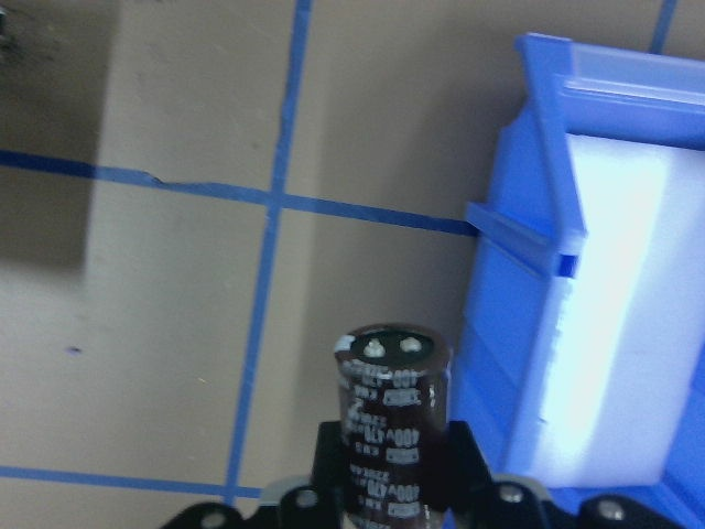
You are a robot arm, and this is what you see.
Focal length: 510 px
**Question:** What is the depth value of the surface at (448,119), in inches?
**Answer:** Approximately 13.4 in

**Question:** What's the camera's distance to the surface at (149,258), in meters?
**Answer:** Approximately 0.345 m

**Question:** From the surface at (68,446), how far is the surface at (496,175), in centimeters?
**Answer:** Approximately 37.1 cm

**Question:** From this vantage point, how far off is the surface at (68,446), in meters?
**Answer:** Approximately 0.381 m

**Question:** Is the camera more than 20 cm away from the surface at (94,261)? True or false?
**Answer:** True

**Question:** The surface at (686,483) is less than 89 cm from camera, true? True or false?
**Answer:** True

